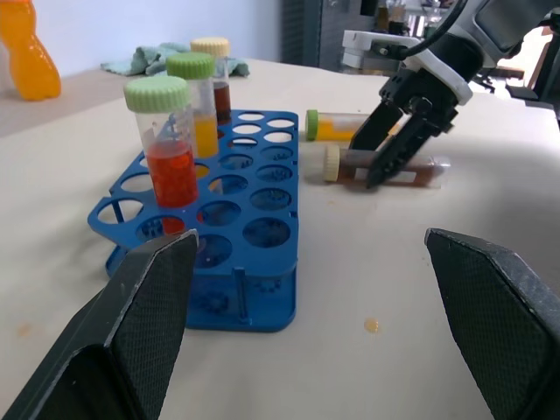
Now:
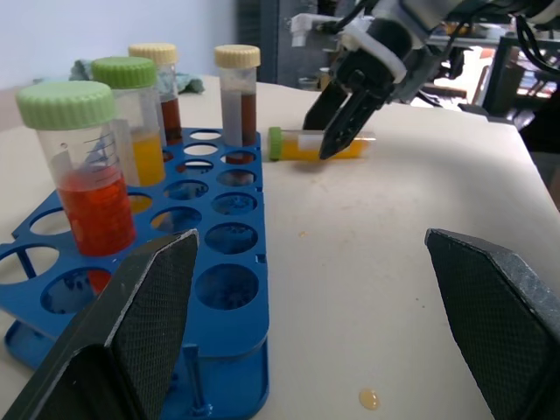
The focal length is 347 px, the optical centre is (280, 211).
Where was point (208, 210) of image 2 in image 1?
[253, 178]
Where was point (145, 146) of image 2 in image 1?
[204, 125]
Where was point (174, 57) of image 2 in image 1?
[227, 50]
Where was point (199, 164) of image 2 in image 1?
[246, 141]
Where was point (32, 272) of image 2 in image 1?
[121, 219]
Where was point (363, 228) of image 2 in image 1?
[385, 200]
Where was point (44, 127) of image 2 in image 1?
[142, 111]
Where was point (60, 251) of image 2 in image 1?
[144, 204]
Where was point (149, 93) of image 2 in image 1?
[208, 82]
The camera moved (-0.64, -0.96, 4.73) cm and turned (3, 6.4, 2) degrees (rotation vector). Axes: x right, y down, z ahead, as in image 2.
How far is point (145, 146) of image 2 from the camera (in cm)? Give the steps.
Same point in image 1: (204, 125)
Lens distortion: small
Corrected for the turn = (204, 125) rotated by (-3, -6.4, -2) degrees = (161, 145)
Shift in x = 161 - 145 = 16 px
Pixels from centre = 161 - 280 = -119 px
Depth = (focal length * move right - pixels from centre * move ahead) / shift = (347 * (-0.64) - (-119) * 4.73) / 16 = (-222.08 - (-562.87)) / 16 = 340.79 / 16 = 21.3 cm
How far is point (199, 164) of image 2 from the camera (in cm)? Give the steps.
Same point in image 1: (246, 141)
Lens distortion: small
Corrected for the turn = (246, 141) rotated by (-3, -6.4, -2) degrees = (205, 161)
Shift in x = 205 - 199 = 6 px, too small to triangulate
Depth: about 26.7 cm
